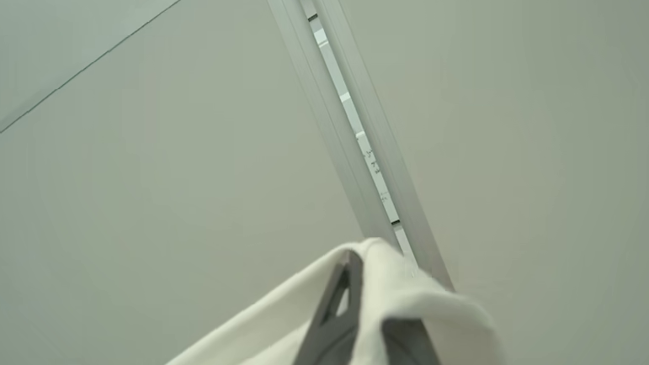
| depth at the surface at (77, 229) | 59.0 cm. |
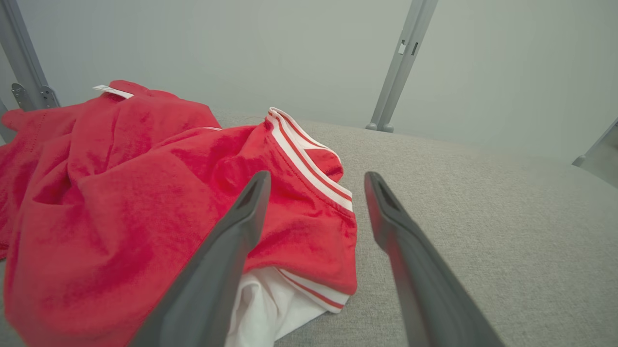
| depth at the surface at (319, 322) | 17.0 cm. |
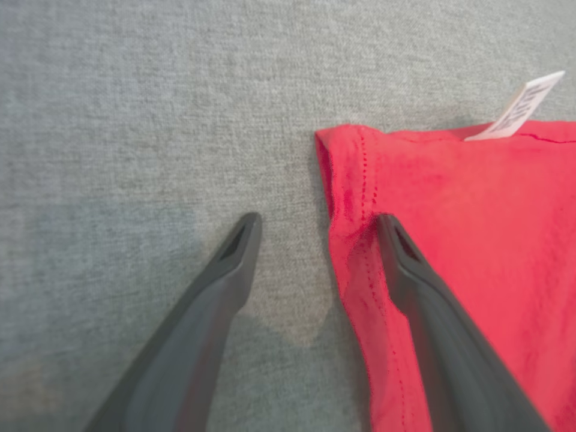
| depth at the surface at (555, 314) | 12.2 cm. |
